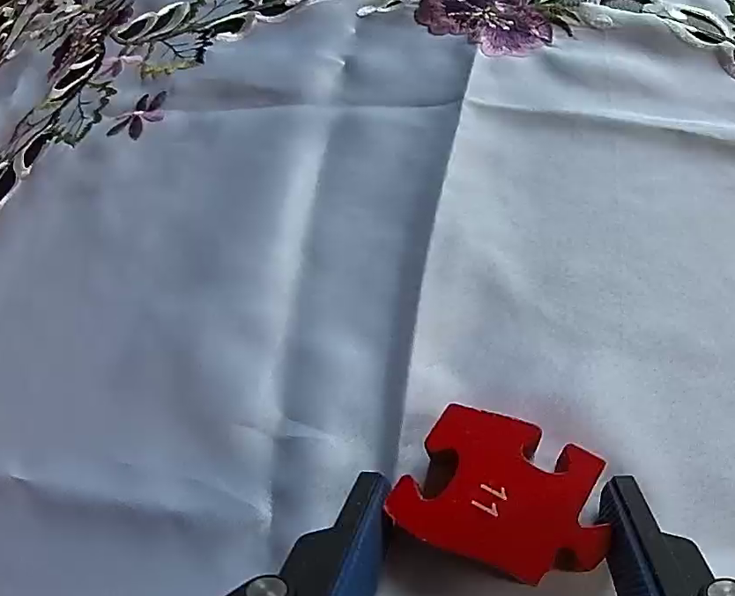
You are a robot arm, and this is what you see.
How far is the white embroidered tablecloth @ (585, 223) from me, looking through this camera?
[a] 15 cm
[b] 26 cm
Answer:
[a]
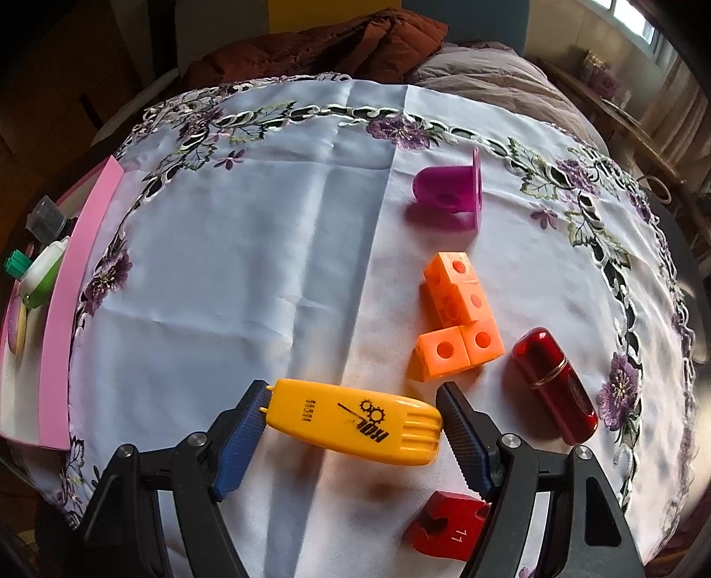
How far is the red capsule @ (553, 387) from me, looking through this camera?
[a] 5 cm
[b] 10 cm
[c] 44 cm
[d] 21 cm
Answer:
[b]
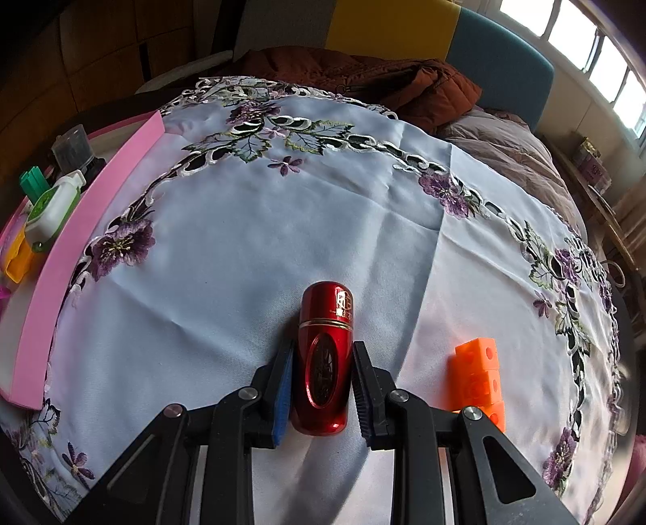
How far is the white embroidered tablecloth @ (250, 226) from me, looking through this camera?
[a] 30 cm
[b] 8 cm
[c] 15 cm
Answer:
[c]
